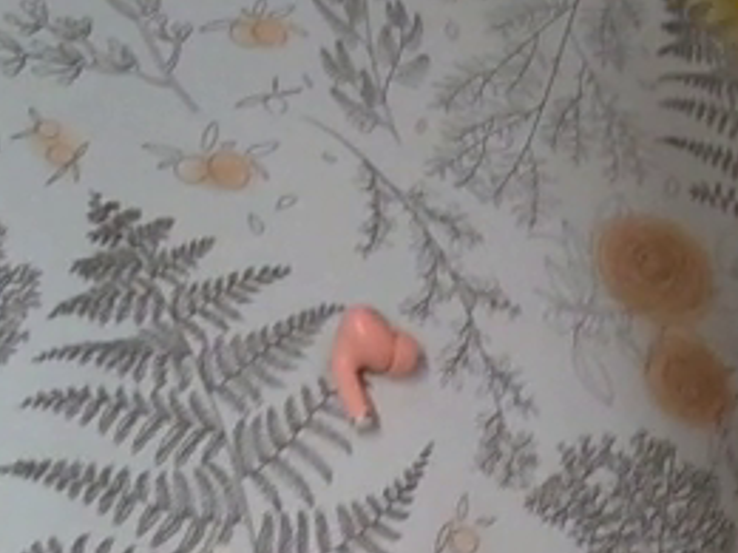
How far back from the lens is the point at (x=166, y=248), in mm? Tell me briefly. In camera coordinates, the point at (x=166, y=248) has a depth of 308 mm.
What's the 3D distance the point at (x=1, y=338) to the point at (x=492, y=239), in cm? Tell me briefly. The point at (x=1, y=338) and the point at (x=492, y=239) sit about 13.6 cm from each other.
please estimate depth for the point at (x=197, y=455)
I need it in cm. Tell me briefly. The depth of the point at (x=197, y=455) is 27.5 cm.
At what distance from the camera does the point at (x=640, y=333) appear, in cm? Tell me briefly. The z-distance from the camera to the point at (x=640, y=333) is 32.3 cm.
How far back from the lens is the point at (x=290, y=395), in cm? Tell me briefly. The z-distance from the camera to the point at (x=290, y=395) is 28.9 cm.
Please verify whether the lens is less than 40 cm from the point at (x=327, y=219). Yes
